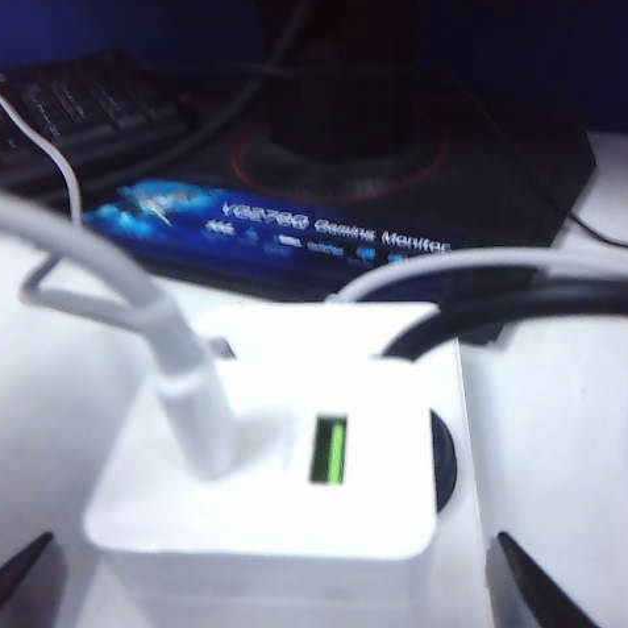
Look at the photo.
> What is the distance between the camera and the green-lit port at x=328, y=449? Answer in a sentence.
The camera is separated from the green-lit port at x=328, y=449 by 7.9 cm.
> From the jaws, how far left or right is the charger at x=279, y=477? Answer in a sentence.
The side offset from the fingertips to the charger at x=279, y=477 works out to 0.2 cm right.
> Where is the green-lit port at x=328, y=449 left-right relative to the gripper fingers, and how far? Answer in a sentence.
Laterally, the green-lit port at x=328, y=449 lies away from the gripper tips by 0.8 cm right.
